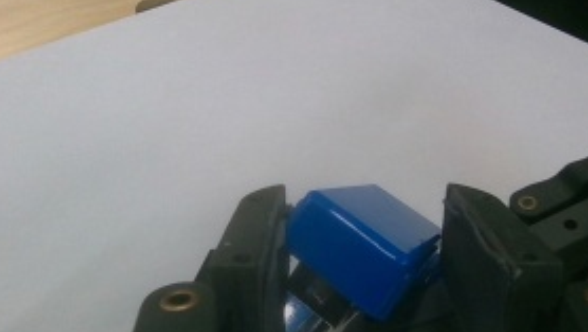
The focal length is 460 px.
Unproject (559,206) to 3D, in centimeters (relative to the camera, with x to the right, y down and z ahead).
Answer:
(7.5, 1.1, 12.4)

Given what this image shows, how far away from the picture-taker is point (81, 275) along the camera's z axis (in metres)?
0.179

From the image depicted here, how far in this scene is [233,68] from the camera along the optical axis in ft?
0.964

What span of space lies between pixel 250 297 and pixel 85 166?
0.560 feet

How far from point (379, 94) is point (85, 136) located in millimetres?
177

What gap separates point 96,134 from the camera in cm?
23.3

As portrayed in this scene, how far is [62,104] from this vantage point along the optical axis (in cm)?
24.3

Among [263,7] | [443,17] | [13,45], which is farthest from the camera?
[443,17]

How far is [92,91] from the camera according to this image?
0.835 feet

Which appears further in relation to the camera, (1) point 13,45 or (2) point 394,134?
(1) point 13,45

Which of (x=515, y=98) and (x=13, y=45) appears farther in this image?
(x=515, y=98)

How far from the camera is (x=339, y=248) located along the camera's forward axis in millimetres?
93

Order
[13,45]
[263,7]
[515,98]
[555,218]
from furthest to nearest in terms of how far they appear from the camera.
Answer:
[263,7]
[515,98]
[13,45]
[555,218]

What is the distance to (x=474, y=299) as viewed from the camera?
81 mm

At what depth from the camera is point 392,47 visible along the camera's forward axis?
351 millimetres

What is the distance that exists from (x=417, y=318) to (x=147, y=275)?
0.120m

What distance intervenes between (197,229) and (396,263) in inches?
5.13

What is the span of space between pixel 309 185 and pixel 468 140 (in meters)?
0.117

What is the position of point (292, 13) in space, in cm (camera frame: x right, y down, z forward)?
(0.0, -11.6, 35.9)

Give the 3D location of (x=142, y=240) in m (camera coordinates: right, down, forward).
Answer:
(-0.063, 0.031, 0.194)

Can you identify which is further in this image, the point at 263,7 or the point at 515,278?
the point at 263,7

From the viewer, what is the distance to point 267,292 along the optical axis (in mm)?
78
